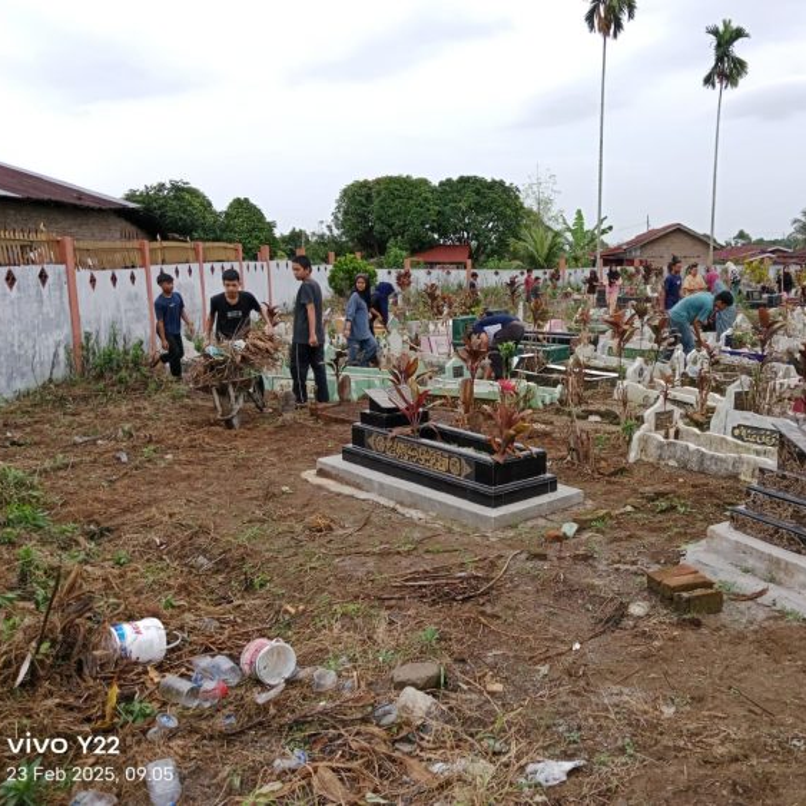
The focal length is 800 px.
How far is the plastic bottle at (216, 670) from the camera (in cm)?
342.4
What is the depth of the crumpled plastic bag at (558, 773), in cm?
283.6
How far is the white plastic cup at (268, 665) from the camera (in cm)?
342.0
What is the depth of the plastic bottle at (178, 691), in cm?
323.8
